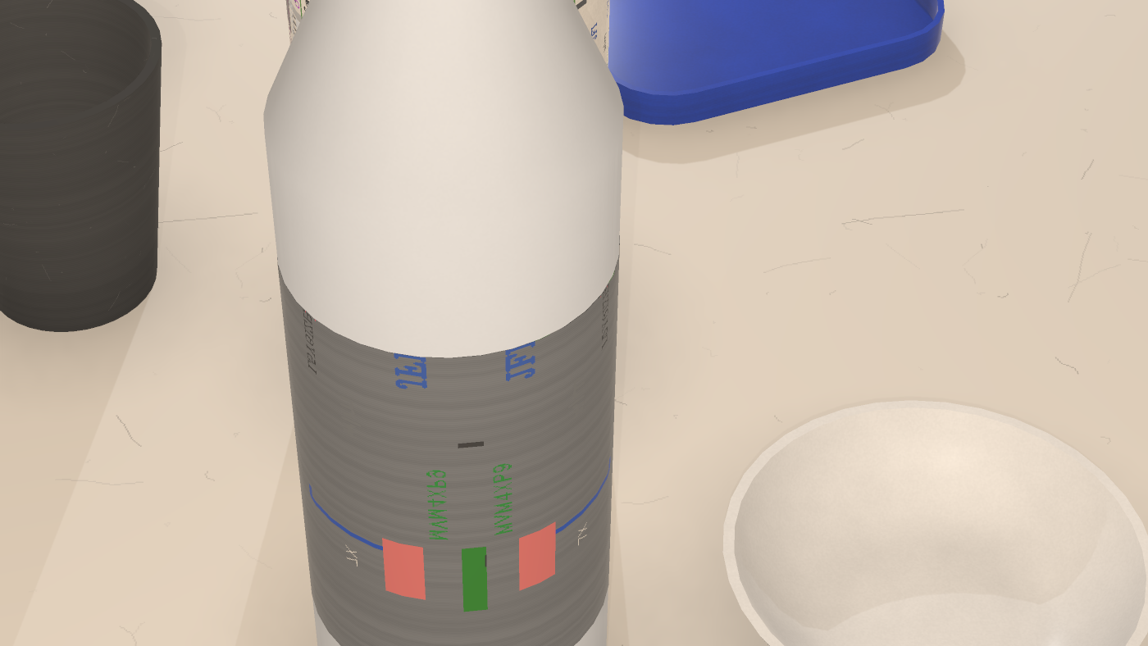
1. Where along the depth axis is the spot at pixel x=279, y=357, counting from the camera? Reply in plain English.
It's roughly 68.6 cm from the lens.
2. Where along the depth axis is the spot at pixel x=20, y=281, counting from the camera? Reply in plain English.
It's roughly 67.8 cm from the lens.
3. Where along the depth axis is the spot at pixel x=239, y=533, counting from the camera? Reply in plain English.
It's roughly 63.2 cm from the lens.
